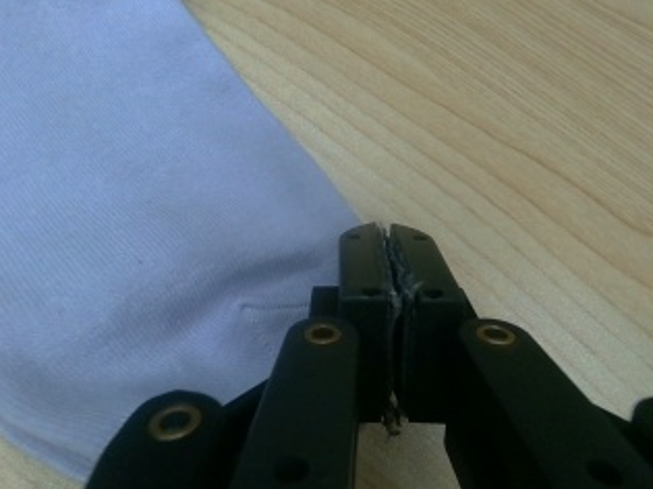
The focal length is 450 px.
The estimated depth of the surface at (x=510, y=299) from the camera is 118 mm.
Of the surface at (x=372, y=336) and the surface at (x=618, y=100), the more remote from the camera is the surface at (x=618, y=100).
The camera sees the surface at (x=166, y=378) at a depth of 85 mm.
